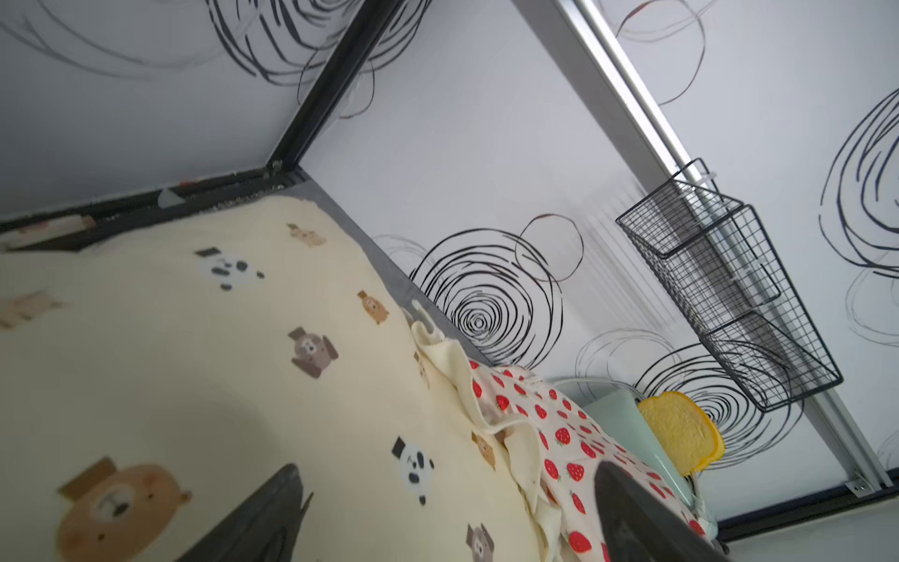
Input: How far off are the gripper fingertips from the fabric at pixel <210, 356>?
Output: approx 4 inches
